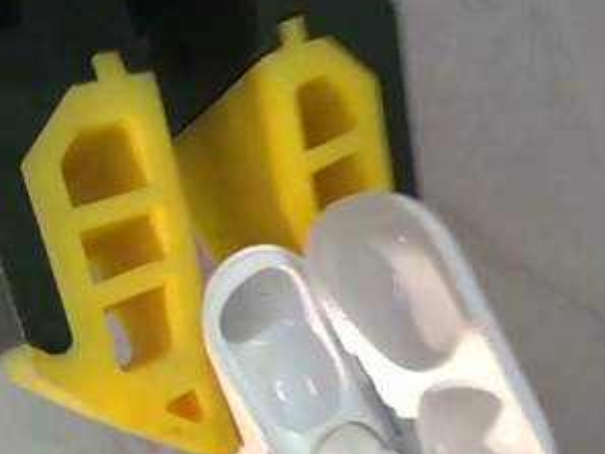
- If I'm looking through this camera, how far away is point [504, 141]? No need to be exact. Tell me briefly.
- The camera is 42cm from point [504, 141].
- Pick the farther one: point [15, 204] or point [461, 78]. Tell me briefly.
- Point [461, 78] is further.
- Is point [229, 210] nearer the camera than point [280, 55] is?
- No.
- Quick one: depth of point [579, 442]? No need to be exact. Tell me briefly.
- About 35cm.
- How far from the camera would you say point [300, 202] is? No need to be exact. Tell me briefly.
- Maybe 12cm.
